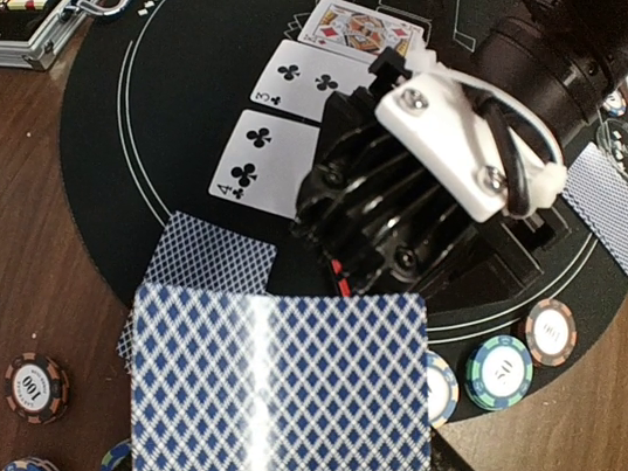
Q: lateral offset of the face card near column 268, row 157 from the end effector's fingertips.

left by 1.5 centimeters

Give the depth of the face card near column 268, row 157 relative to the camera.

22.9 centimeters

wrist view, fingers at the face card near column 268, row 157, up or down?

up

